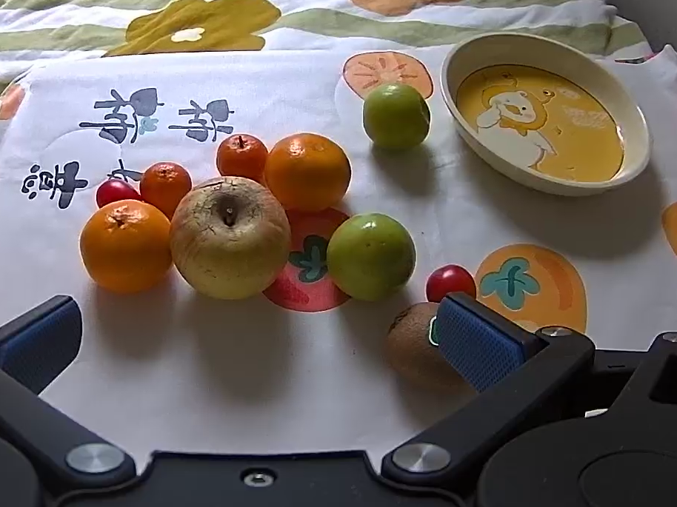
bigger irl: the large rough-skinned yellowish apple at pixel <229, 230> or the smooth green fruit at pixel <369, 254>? The large rough-skinned yellowish apple
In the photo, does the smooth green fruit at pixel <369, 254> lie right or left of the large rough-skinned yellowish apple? Right
